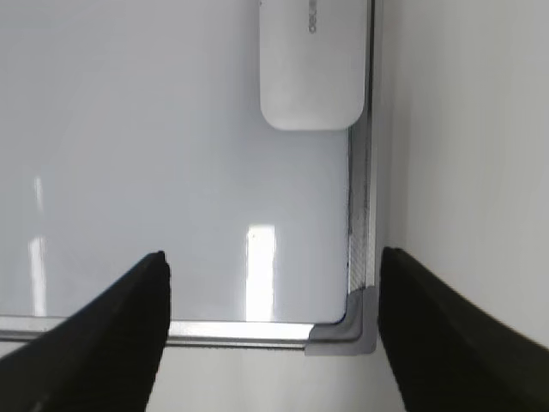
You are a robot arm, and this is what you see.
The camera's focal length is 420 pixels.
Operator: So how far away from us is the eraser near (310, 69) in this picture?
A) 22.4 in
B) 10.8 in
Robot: B)
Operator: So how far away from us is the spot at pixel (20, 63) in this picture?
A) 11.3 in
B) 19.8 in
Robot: A)
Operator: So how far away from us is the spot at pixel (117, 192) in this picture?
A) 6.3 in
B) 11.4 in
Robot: B)
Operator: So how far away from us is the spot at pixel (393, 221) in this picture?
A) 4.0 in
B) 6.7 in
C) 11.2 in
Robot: C)
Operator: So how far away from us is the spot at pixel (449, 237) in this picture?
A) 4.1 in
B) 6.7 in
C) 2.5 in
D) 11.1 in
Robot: D)
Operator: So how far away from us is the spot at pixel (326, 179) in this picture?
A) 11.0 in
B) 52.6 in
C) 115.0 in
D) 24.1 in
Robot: A)
